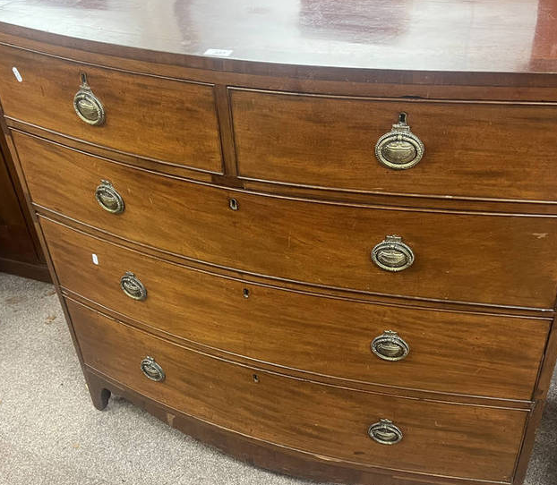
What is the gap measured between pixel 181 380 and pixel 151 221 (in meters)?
0.45

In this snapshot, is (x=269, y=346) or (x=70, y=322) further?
(x=70, y=322)

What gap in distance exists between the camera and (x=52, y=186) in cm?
136

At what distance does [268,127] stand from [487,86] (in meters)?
0.33

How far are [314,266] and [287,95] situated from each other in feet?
1.06

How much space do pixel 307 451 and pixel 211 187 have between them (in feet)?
2.26

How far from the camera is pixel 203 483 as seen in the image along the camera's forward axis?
1.62m

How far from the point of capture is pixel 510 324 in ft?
3.62

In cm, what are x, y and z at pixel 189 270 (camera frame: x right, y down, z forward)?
(-18, 6, 128)

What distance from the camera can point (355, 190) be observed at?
102 cm

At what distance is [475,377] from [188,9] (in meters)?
0.86

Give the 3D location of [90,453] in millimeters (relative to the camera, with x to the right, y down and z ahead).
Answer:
(-493, 555, 1712)

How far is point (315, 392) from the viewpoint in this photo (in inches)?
52.8

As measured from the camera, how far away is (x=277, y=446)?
149 centimetres

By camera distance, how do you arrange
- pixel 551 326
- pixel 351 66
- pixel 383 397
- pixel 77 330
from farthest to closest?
pixel 77 330
pixel 383 397
pixel 551 326
pixel 351 66

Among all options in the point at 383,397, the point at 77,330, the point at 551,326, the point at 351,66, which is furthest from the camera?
the point at 77,330

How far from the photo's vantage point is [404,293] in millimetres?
1124

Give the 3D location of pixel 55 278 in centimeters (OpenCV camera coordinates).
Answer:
(-53, 9, 156)

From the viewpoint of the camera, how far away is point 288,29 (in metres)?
1.05

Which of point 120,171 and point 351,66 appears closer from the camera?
point 351,66

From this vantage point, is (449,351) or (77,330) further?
(77,330)

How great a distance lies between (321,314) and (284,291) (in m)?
0.08

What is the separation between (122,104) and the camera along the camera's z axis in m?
1.11
